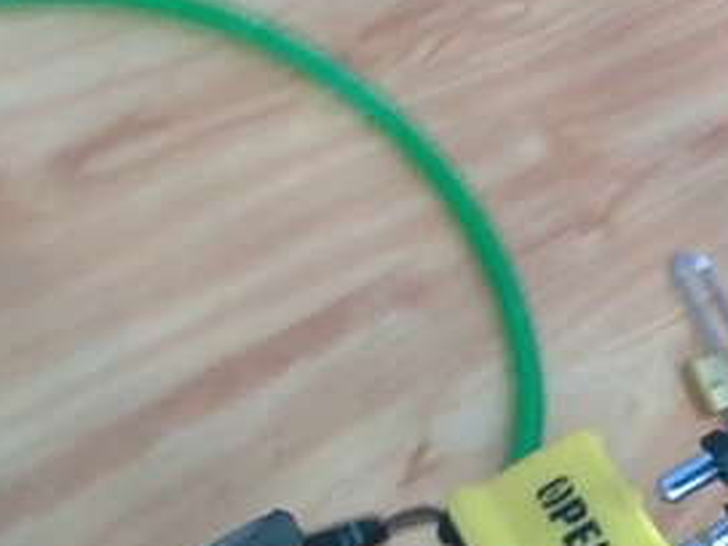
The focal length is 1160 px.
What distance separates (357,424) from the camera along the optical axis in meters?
0.440

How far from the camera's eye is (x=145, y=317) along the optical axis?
1.415ft

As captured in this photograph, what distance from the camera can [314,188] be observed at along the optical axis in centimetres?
48.7

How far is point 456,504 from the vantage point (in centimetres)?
23.0

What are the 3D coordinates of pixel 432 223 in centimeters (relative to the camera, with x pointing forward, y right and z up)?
(50.1, 3.0, 2.1)

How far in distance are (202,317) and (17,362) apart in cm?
6.4

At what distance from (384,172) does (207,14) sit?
9.2 centimetres

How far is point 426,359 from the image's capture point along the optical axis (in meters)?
0.466

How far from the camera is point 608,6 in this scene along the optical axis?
619mm

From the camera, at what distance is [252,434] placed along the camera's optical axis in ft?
1.389

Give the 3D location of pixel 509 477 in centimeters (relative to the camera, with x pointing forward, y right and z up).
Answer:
(23.1, 2.9, -4.1)

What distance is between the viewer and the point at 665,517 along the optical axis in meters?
0.470

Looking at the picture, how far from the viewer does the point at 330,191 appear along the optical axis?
0.489m

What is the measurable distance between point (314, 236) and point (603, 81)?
0.198 m

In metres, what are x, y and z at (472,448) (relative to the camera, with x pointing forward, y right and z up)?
(0.453, 0.043, -0.069)
